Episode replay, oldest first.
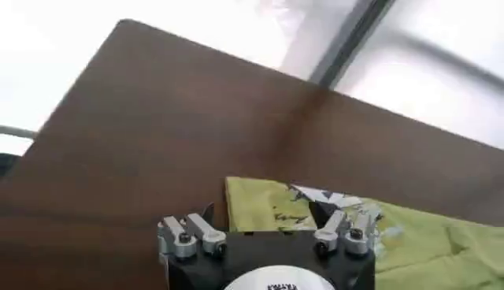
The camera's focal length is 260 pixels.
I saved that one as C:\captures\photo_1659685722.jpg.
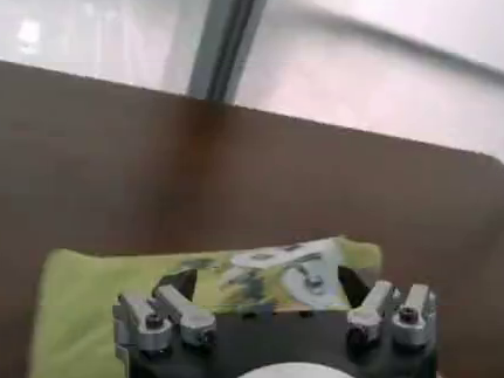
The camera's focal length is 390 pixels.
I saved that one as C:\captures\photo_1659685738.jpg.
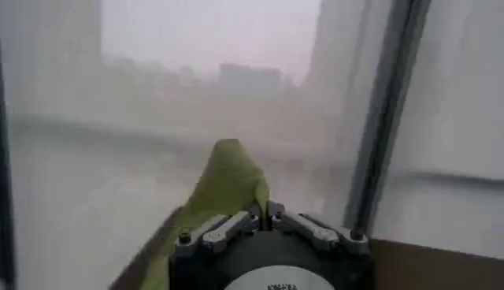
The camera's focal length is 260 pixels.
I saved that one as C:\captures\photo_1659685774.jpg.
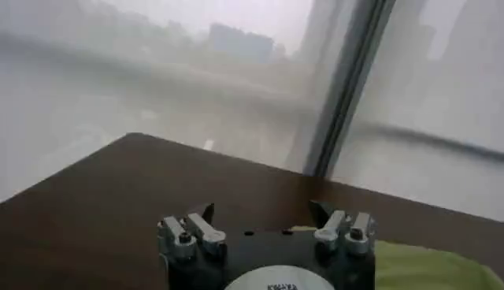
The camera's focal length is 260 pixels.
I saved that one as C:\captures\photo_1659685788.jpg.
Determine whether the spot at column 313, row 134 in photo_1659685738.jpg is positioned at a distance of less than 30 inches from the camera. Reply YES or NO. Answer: YES.
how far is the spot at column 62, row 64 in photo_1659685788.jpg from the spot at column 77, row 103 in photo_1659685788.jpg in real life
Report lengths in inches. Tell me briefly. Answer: The distance is about 4.7 inches.
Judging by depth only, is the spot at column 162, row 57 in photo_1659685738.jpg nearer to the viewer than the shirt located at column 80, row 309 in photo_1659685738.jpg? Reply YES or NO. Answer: NO.
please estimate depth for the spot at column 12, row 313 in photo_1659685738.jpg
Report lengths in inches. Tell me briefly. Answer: It's roughly 10.5 inches from the lens.
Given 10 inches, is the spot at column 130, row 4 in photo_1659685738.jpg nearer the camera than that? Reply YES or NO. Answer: NO.
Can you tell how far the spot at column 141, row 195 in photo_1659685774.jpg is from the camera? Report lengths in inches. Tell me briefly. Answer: 33.4 inches from the camera.
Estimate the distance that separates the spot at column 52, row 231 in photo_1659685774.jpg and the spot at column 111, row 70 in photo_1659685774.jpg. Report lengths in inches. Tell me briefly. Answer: Around 24.5 inches, point to point.
